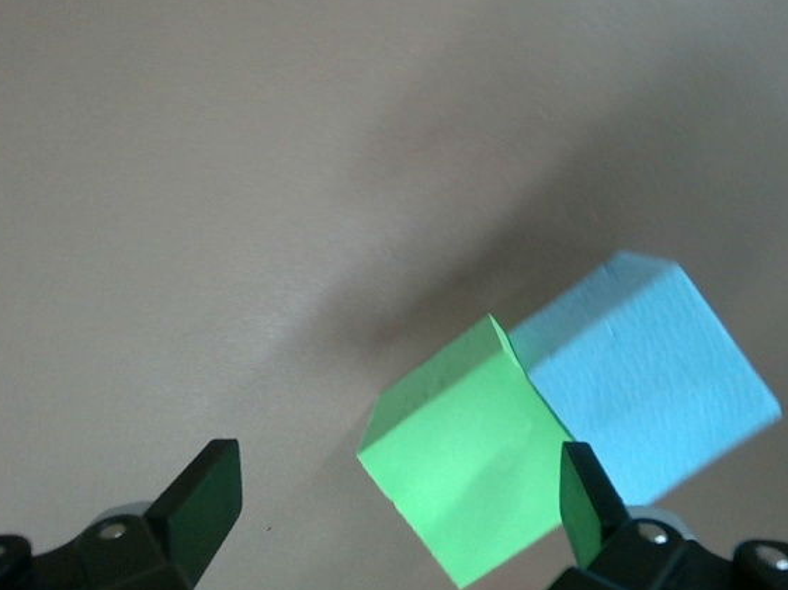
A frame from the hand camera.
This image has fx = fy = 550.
The along-axis distance from the fingertips to the loose green block seen at column 465, row 479 works out to 1.5 centimetres.
Centering the claw on the loose green block seen at column 465, row 479 means moving it 2.1 centimetres right and 1.0 centimetres down.
